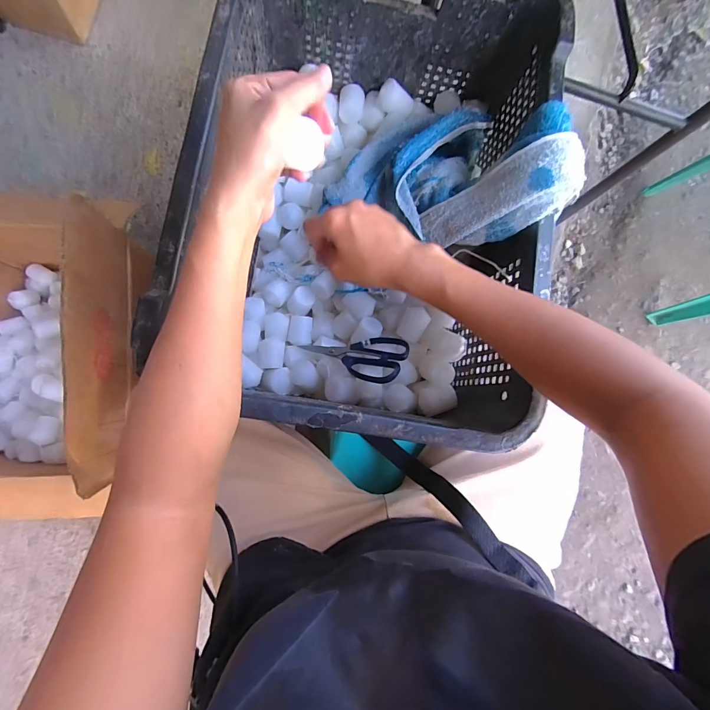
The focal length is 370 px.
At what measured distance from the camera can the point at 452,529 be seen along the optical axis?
1.238ft

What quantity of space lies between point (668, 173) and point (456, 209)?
1170 millimetres

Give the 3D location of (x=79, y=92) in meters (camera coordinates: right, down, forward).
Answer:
(-0.697, -0.664, 0.925)

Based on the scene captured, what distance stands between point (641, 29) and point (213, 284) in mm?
1789

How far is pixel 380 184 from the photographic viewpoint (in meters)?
0.503

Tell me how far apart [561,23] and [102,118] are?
1.041m

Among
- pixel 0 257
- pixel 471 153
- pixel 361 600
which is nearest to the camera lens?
pixel 361 600

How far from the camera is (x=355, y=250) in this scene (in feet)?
1.082

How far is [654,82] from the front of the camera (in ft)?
3.940

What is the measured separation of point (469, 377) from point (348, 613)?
0.319 m

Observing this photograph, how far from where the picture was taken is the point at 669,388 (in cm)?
22.9

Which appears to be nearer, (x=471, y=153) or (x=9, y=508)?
(x=471, y=153)

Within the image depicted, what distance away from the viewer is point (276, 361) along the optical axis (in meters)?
0.545

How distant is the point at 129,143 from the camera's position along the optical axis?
924mm

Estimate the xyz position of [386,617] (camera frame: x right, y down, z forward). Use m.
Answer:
(0.020, 0.162, 0.226)

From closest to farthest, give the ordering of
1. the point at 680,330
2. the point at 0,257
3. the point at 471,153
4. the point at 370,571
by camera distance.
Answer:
the point at 370,571, the point at 471,153, the point at 0,257, the point at 680,330

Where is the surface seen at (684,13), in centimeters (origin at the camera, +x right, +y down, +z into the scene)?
(114.0, -118.1, 126.4)

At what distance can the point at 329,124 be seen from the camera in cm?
27.9

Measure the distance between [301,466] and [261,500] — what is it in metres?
0.071

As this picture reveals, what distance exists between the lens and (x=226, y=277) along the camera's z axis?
25.8 centimetres

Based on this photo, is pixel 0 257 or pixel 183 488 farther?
pixel 0 257

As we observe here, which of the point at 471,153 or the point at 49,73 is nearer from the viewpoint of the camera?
the point at 471,153

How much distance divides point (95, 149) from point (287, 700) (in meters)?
1.168
